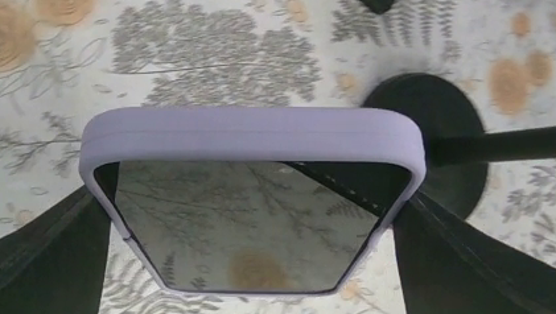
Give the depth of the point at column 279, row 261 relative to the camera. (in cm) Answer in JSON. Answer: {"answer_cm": 16.5}
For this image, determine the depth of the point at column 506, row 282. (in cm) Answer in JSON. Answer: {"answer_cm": 8.6}
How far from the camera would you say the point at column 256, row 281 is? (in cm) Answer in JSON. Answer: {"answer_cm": 18.2}
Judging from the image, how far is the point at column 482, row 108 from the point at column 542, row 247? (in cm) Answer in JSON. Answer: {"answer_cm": 12.2}
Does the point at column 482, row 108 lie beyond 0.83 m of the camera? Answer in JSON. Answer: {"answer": false}
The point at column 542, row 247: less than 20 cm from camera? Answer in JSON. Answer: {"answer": false}
